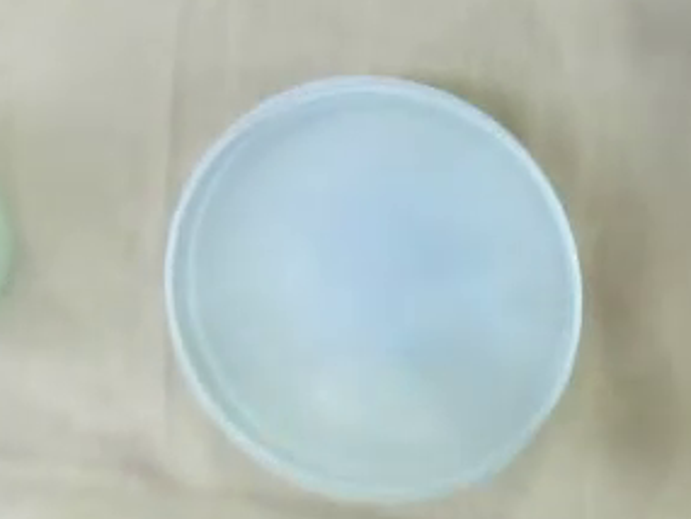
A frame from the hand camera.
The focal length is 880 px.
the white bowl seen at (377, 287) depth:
263 millimeters
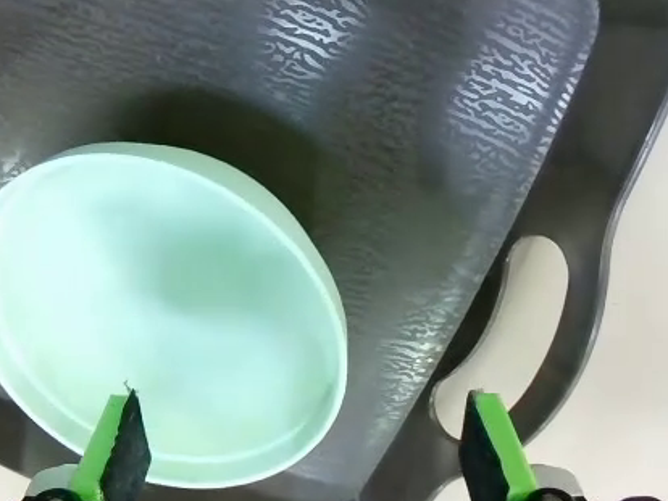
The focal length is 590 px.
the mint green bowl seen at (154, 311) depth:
171 millimeters
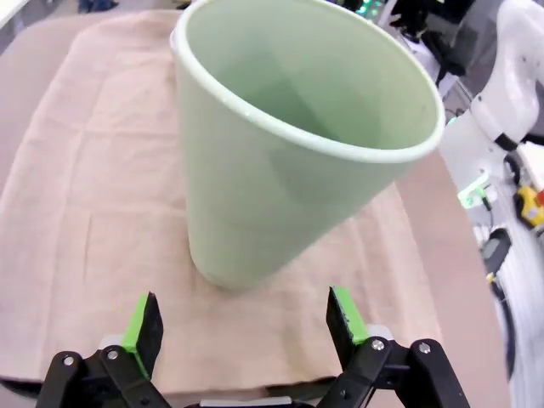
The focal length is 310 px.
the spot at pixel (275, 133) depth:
61 millimeters
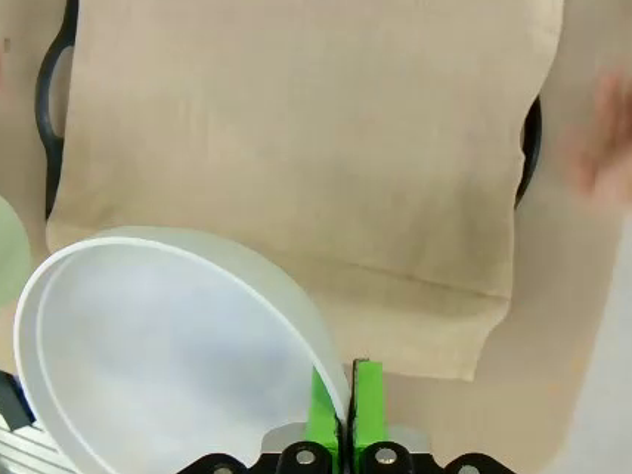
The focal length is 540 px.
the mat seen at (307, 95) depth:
410 millimeters
